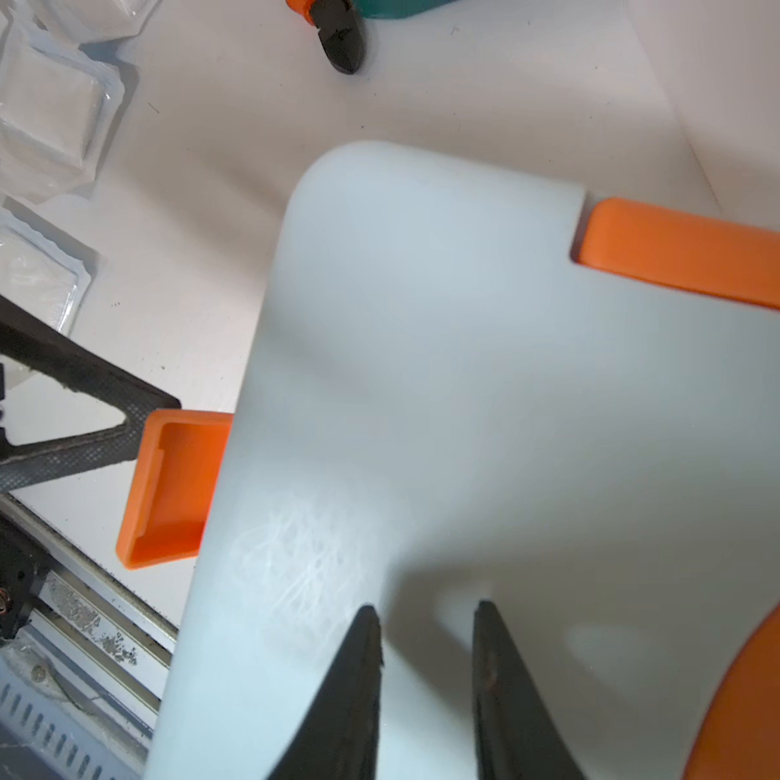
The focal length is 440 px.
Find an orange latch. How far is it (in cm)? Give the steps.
Pixel: (169, 486)
Opposite edges: (155, 565), (192, 410)
Apparent size = sqrt((192 - 155)**2 + (565 - 410)**2) = 159 px
Real size ~ 5.4 cm
Distance = focal length * real size / apparent size = 440 * 5.4 / 159 = 14.9 cm
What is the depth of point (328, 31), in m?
0.257
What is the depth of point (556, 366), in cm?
9.4
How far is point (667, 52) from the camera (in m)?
0.234
